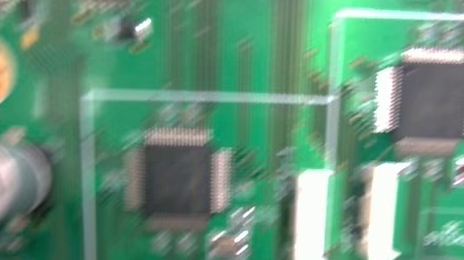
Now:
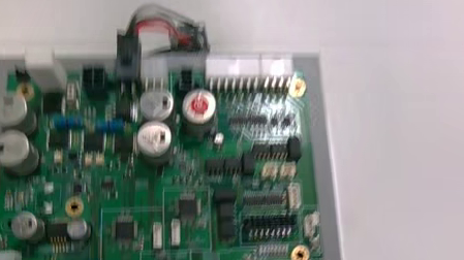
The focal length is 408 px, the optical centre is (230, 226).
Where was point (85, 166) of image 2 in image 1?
out of view
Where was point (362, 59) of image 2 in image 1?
out of view
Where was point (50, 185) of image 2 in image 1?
out of view
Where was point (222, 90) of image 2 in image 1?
out of view
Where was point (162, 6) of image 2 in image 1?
out of view
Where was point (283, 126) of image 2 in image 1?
out of view
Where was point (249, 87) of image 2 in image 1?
out of view
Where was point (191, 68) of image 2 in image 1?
out of view
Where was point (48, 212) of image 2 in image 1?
out of view
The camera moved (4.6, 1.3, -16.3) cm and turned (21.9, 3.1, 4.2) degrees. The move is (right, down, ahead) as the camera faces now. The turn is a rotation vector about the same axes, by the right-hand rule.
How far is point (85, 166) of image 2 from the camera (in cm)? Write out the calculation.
Match in image 1: out of view, so can't triangulate
Depth by eye: about 22.1 cm
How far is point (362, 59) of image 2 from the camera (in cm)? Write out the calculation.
Match in image 1: out of view, so can't triangulate
Depth by eye: about 41.8 cm
